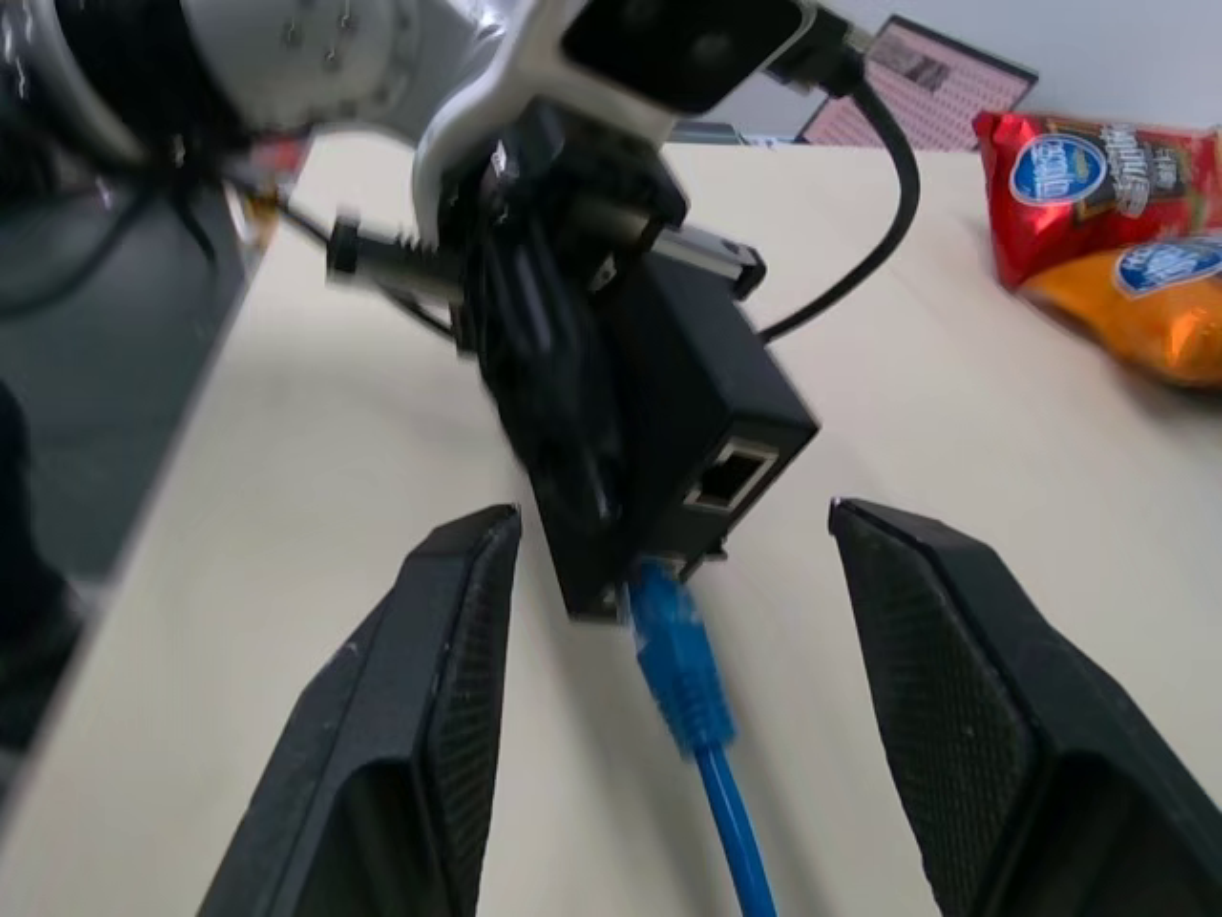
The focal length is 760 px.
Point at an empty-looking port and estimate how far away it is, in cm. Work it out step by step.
Location: (732, 478)
Endpoints: (705, 509), (759, 445)
Size in the image = √((759 − 705)² + (509 − 445)²) = 84 px
Real size ≈ 1.5 cm
Depth = focal length × real size / size in the image = 760 × 1.5 / 84 = 13.6 cm
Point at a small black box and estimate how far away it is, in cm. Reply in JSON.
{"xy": [718, 421], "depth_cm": 12.3}
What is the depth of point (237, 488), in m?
0.267
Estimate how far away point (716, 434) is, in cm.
12.3
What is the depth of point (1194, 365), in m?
0.336
